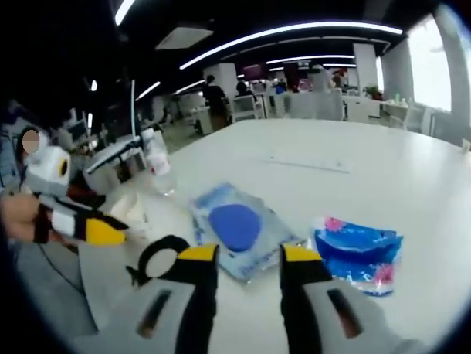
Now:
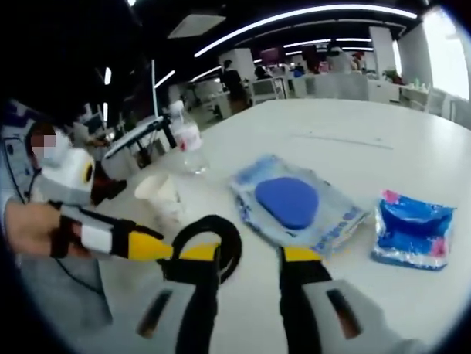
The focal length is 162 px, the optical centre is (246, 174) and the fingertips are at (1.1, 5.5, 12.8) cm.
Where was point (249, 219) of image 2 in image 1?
[201, 241]
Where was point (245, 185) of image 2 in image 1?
[203, 209]
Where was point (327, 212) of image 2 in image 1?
[267, 238]
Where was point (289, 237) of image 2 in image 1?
[229, 258]
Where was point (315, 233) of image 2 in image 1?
[251, 256]
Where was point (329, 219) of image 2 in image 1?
[267, 245]
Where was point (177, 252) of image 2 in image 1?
[144, 264]
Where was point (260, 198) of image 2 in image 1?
[212, 222]
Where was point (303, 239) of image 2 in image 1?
[239, 261]
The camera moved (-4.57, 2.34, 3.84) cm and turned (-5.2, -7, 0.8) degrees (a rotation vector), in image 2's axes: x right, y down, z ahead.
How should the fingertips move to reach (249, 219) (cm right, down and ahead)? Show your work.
Same point in image 1: (201, 241)
Lens distortion: too large to triangulate
Estimated depth: about 21.5 cm
Right of the camera: about 0.4 cm
Down from the camera: about 6.2 cm
Offset = (right, down, depth) - fingertips = (0.4, 6.2, 21.5) - (1.1, 5.5, 12.8) = (-0.7, 0.7, 8.7) cm
Between the fingers? no
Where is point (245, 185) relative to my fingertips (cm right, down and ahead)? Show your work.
Same point in image 1: (203, 209)
Lens distortion: too large to triangulate
Estimated depth: about 27.9 cm
Right of the camera = (x - centre x) * depth / focal length = (245 - 246) * 27.9 / 162 = -0.2 cm
Down from the camera = (y - centre y) * depth / focal length = (185 - 174) * 27.9 / 162 = 1.9 cm
Offset = (right, down, depth) - fingertips = (-0.2, 1.9, 27.9) - (1.1, 5.5, 12.8) = (-1.3, -3.6, 15.1) cm
Between the fingers? no
